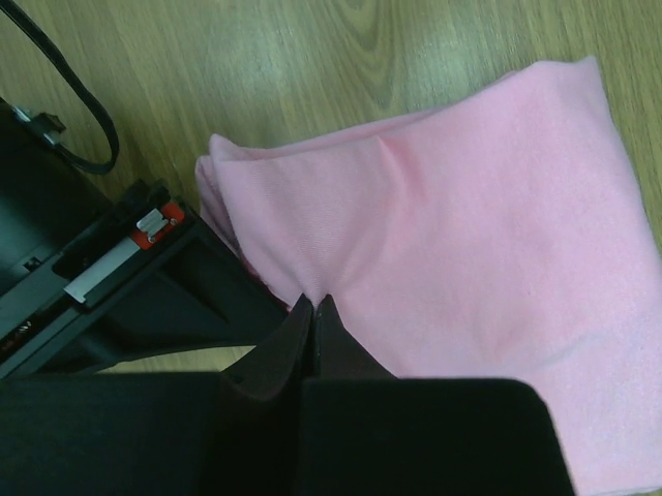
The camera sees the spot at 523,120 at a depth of 19 cm.
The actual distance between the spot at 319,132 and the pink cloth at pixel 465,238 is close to 9 cm.
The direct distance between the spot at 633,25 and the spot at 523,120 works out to 7 cm.
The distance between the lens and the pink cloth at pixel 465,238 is 20 cm.
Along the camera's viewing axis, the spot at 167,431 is 3 cm out.
